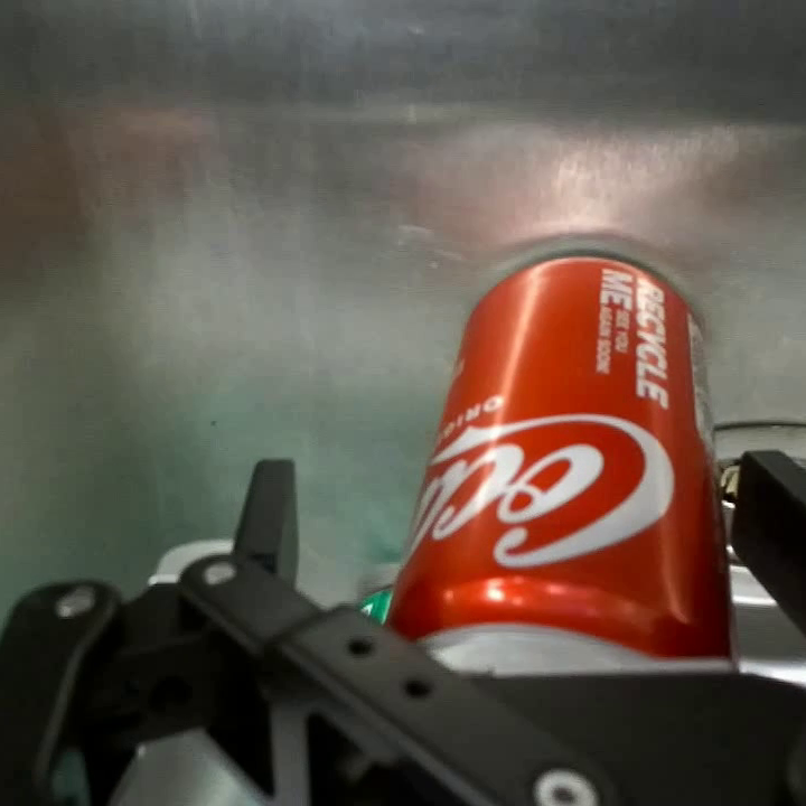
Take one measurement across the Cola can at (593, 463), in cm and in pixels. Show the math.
Physical size: about 5.1 cm
Opposite edges: (428, 467), (712, 461)
Size in the image = sqrt((712 - 428)^2 + (467 - 461)^2) = 284 px
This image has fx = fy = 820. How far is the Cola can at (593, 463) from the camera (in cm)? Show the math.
Depth = focal length * physical size / size in the image = 820 * 5.1 / 284 = 14.7 cm
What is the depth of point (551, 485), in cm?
13.5
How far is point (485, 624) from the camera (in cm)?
12.2
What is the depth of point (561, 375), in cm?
15.3
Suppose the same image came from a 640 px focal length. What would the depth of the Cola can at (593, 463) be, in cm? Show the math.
Depth = focal length * physical size / size in the image = 640 * 5.1 / 284 = 11.5 cm
